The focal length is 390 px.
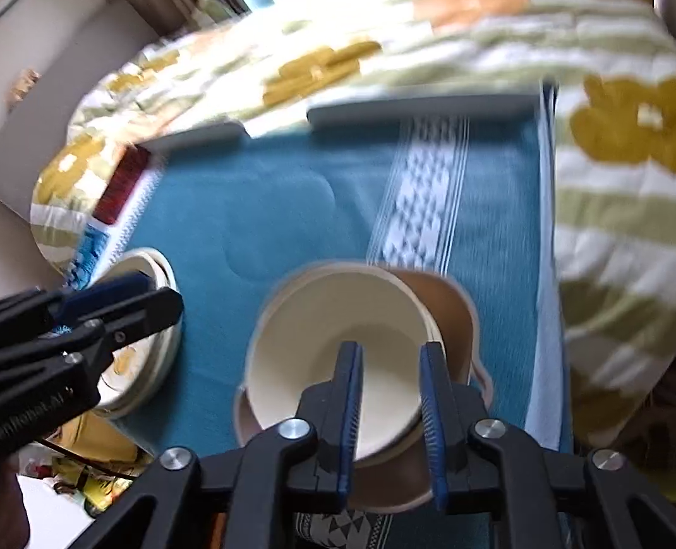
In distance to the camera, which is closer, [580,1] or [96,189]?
[580,1]

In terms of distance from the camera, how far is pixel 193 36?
3.810ft

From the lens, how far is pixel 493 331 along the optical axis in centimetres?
22.9

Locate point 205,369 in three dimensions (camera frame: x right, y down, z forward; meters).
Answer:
(-0.117, 0.083, 0.321)

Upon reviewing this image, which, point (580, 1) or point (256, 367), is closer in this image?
point (256, 367)

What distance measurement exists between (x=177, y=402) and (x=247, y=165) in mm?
255

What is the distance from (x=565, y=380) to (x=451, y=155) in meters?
0.205

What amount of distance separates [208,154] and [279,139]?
0.379 ft

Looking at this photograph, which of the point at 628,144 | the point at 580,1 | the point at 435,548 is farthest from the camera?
the point at 580,1

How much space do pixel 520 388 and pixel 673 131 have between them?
44.9 cm

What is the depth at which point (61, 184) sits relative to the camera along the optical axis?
884mm

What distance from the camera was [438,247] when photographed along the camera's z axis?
271 millimetres

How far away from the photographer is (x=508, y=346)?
0.725 feet

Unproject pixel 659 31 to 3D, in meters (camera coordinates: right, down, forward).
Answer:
(0.578, -0.450, 0.418)

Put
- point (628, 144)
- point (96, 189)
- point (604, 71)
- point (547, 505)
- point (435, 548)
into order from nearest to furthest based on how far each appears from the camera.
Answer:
point (547, 505) → point (435, 548) → point (628, 144) → point (604, 71) → point (96, 189)

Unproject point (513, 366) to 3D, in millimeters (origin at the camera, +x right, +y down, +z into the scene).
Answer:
(105, 57, 215)

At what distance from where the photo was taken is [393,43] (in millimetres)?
674

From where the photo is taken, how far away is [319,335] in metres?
0.229

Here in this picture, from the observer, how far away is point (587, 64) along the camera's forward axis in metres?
0.466

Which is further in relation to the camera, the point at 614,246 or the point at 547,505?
the point at 614,246

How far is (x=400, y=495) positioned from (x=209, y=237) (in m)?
0.310

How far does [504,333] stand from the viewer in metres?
0.226

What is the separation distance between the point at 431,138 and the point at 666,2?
0.934 m
